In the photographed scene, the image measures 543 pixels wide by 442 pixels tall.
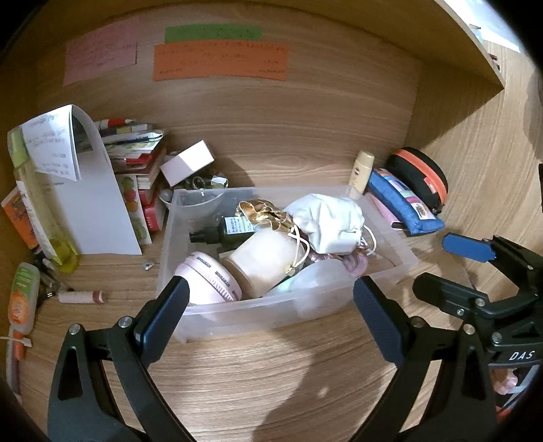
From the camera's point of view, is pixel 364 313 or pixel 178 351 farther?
pixel 178 351

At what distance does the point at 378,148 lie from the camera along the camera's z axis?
40.1cm

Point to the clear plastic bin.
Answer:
(238, 313)

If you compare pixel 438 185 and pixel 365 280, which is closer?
pixel 365 280

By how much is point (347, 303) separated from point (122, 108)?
41.0 cm

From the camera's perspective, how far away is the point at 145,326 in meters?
0.063

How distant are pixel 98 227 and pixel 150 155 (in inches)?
4.81

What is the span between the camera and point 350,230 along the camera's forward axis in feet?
0.701

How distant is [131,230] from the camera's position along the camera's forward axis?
0.722ft

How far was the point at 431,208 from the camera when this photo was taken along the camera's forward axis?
0.315 metres

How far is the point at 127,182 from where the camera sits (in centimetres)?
20.8

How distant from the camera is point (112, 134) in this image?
0.204 meters

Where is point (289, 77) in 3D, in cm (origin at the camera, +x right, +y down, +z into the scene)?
(2.8, -22.8, 27.7)

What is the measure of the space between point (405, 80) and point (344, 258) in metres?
0.406

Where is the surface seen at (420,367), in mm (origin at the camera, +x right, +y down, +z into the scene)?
(47, 46, 40)

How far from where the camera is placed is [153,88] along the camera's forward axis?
22.8 centimetres

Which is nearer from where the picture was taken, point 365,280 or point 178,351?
point 365,280

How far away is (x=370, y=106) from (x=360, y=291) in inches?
15.03
